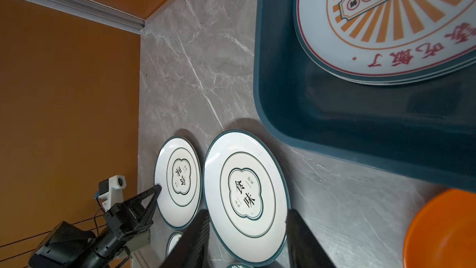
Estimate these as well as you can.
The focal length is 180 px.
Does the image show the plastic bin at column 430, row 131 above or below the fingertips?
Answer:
Above
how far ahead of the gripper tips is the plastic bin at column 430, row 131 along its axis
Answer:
About 5.9 cm
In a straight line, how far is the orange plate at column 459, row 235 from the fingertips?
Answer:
About 16.7 cm
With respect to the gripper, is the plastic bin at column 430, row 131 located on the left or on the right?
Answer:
Right
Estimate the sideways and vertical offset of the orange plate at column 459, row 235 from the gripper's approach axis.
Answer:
Right 15.9 cm, then down 4.8 cm
